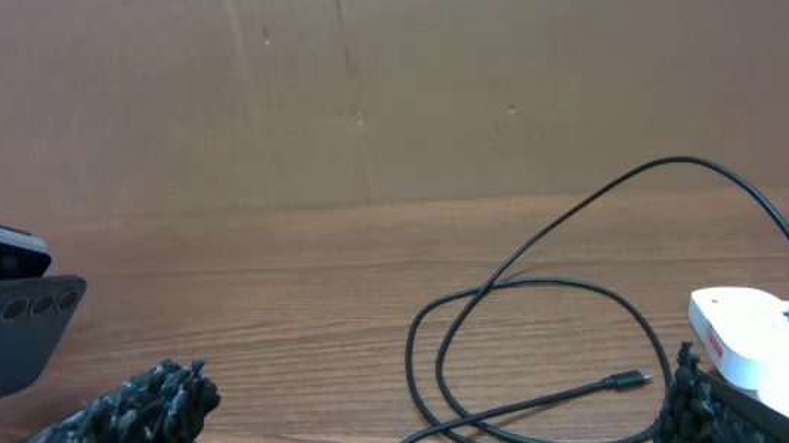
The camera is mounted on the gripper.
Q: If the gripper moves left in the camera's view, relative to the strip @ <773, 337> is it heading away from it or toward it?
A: away from it
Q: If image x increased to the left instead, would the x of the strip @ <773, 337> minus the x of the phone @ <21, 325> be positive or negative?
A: negative
